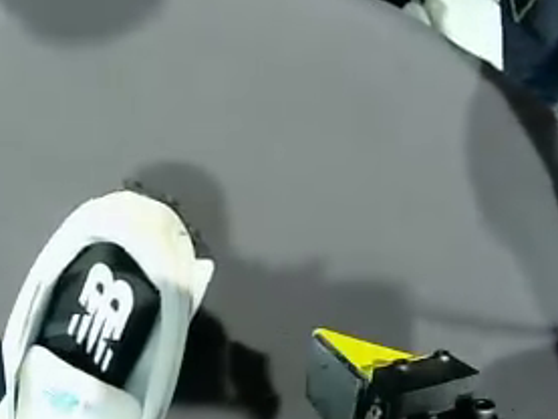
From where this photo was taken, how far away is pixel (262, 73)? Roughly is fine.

Measured from the camera, pixel (262, 73) is 30 centimeters away.

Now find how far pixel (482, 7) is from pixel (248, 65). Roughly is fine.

Measured point to point, pixel (248, 65) and pixel (482, 7) are 62 centimeters apart.

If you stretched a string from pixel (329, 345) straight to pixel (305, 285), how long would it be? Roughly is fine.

The 3D distance between pixel (329, 345) and pixel (305, 285) comes to 19 centimeters.

